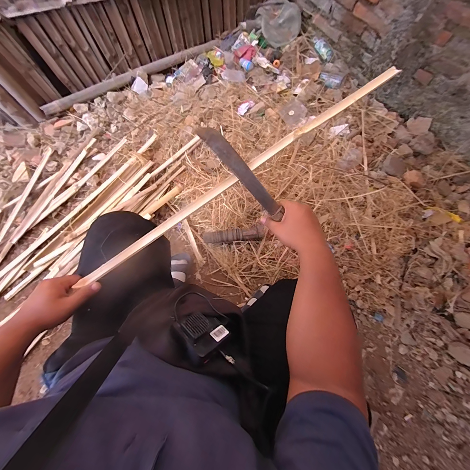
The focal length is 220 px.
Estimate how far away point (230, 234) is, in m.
0.84
